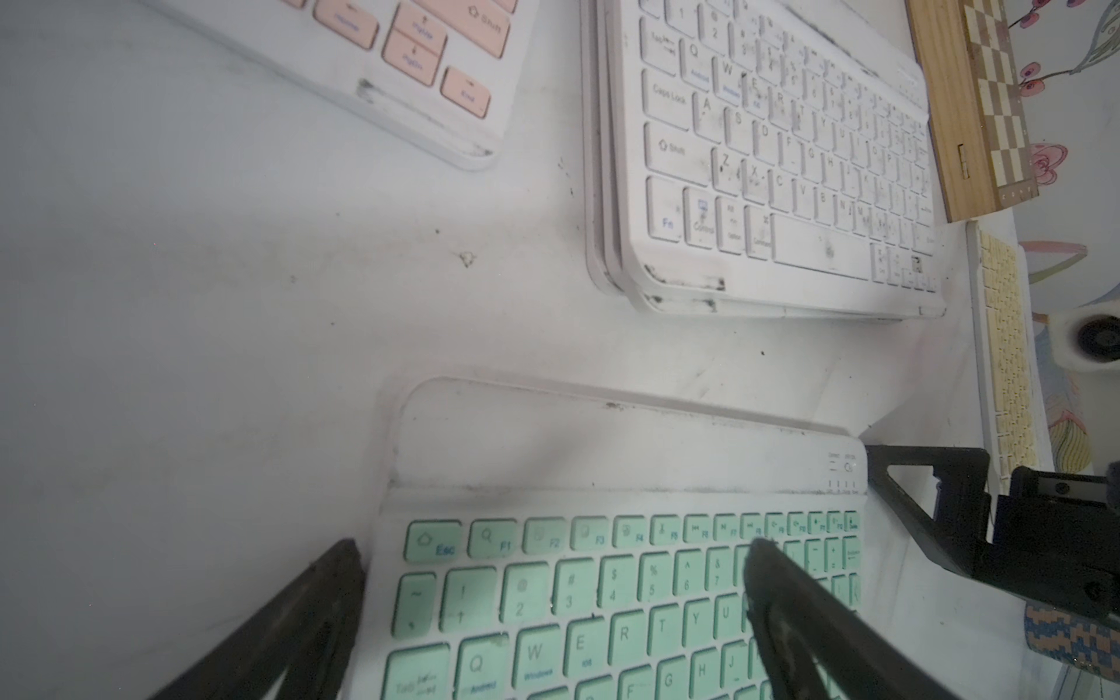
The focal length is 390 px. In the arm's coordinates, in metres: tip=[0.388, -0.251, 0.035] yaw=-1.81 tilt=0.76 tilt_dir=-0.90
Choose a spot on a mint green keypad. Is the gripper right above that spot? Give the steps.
Mint green keypad: pixel (606, 606)
Spot straight below the gripper: (517, 533)
Offset right in the picture ≈ 0.031 m
Offset up in the picture ≈ -0.026 m
Picture right, in the arm's axes = (cos(yaw), sin(yaw)) = (cos(-1.81), sin(-1.81)) = (-0.237, -0.972)
Picture up, in the arm's axes = (-sin(yaw), cos(yaw)) = (0.972, -0.237)
Move = offset right * picture right + offset up * picture up = 0.031 * (-0.237, -0.972) + (-0.026) * (0.972, -0.237) = (-0.033, -0.024) m
Target = tip + move = (0.388, -0.251) + (-0.033, -0.024) = (0.355, -0.275) m
Length of the move = sqrt((-0.033)^2 + (-0.024)^2) = 0.041 m
Lined up (within 0.02 m)? 0.041 >= 0.02, so no
